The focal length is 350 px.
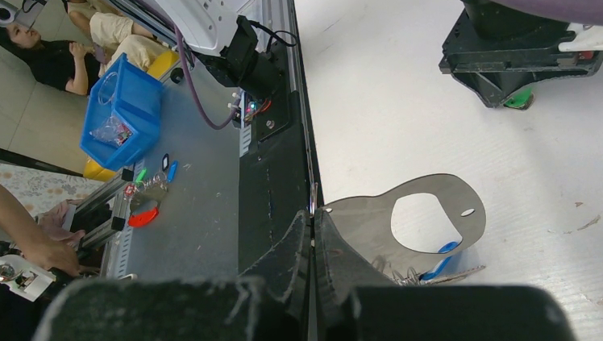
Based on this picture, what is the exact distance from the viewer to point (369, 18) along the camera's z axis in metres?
0.505

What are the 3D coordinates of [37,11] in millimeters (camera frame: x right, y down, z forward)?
(-556, -335, 758)

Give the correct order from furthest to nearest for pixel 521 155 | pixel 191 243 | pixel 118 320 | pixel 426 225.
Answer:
pixel 191 243 > pixel 426 225 > pixel 521 155 > pixel 118 320

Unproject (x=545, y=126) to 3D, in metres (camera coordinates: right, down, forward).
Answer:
(0.217, -0.039, 0.298)

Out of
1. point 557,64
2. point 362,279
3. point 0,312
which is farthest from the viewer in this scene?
point 0,312

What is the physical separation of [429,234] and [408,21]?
28.6 centimetres

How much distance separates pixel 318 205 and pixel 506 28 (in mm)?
282

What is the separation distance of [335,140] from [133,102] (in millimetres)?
569

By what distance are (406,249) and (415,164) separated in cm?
9.1

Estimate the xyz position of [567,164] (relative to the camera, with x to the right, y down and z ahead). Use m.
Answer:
(0.220, -0.005, 0.276)

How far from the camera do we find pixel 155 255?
642 mm

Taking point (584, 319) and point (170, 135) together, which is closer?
point (584, 319)

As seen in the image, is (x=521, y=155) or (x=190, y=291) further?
(x=521, y=155)

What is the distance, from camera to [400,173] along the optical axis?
376 mm

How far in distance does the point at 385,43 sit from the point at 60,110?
2.774m

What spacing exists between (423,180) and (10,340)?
3.335ft

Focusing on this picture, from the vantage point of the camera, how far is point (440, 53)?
1.314 ft

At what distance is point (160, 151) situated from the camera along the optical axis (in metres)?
0.787

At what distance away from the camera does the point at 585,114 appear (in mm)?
281

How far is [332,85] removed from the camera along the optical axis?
0.502 m

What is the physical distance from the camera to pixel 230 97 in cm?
67.9

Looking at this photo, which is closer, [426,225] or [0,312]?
[426,225]

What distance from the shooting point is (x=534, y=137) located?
0.301m
